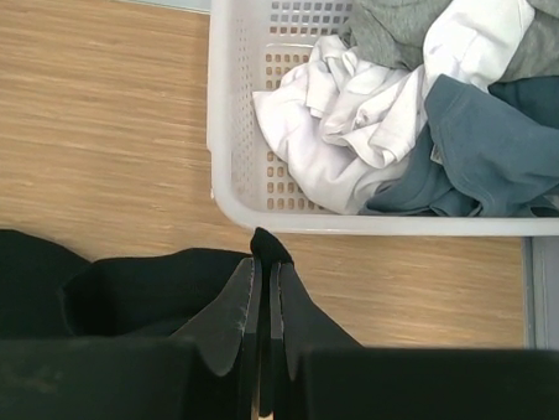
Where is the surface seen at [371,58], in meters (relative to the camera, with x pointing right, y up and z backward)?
(0.083, 0.136, -0.439)

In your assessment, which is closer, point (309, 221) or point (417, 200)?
point (309, 221)

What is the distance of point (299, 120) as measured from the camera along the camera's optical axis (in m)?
0.461

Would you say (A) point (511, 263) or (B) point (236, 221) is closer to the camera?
(B) point (236, 221)

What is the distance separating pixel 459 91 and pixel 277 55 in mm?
205

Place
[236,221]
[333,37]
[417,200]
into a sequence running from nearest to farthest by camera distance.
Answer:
[236,221] → [417,200] → [333,37]

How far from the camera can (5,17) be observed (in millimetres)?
493

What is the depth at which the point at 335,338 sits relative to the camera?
8.6cm

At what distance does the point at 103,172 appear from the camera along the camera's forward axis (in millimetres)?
452

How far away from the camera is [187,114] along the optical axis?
1.572 ft

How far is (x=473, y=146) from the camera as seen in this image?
36.1 centimetres

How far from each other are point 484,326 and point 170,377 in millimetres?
459

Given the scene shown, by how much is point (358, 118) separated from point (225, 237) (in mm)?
158

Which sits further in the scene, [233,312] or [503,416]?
[233,312]

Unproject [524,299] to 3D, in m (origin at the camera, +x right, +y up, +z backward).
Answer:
(0.233, -0.084, -0.457)

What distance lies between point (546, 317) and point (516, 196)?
0.532 ft

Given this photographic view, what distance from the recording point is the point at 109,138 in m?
0.464

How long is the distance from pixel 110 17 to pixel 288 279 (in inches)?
18.66

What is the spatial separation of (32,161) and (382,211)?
323 millimetres

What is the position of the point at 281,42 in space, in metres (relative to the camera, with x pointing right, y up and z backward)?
(0.002, 0.173, -0.504)

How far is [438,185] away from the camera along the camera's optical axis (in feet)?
1.303

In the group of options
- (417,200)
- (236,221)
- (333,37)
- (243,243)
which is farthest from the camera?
(333,37)

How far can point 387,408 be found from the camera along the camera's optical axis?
32 mm
